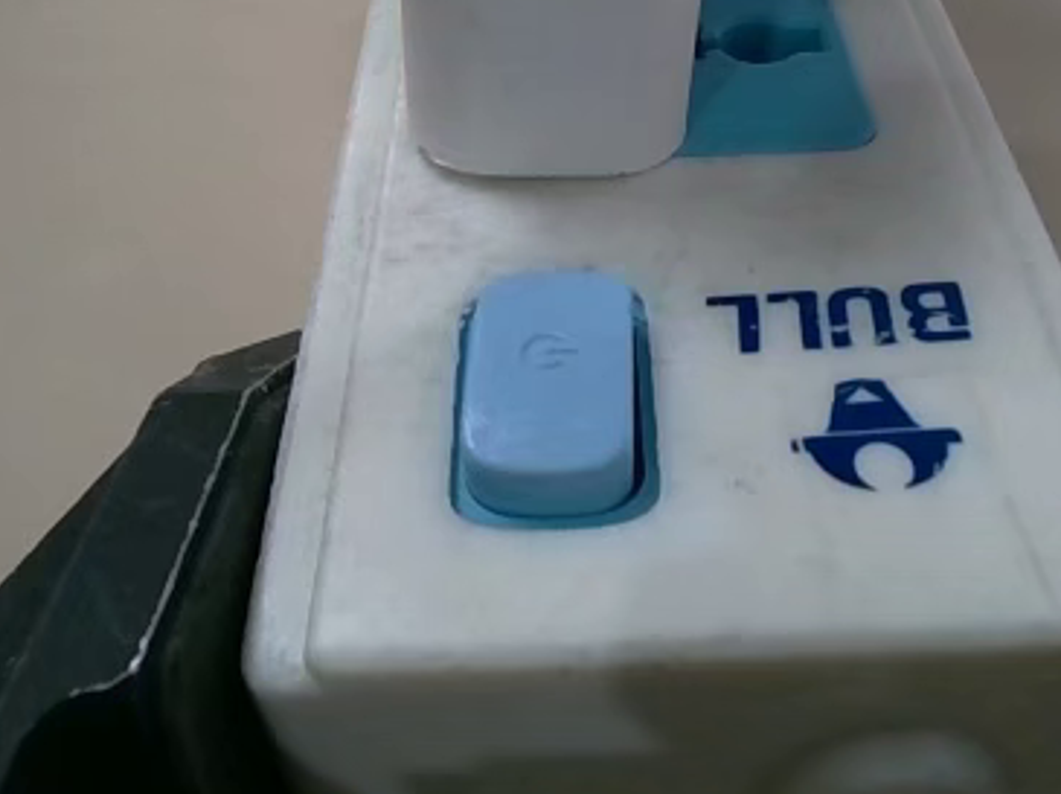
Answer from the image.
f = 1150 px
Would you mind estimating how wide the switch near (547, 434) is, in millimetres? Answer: 11 millimetres
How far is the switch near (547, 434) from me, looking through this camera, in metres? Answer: 0.068 metres
